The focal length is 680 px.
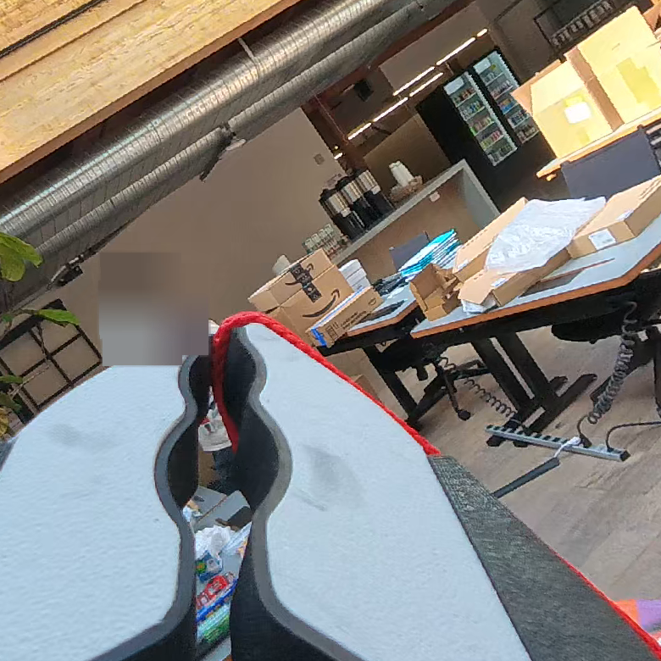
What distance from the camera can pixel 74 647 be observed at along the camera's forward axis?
0.06 m

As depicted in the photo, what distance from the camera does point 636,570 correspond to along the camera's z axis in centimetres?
226.2

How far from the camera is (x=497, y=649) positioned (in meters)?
0.07

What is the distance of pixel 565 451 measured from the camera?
10.457 ft

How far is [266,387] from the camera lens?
10.6 centimetres
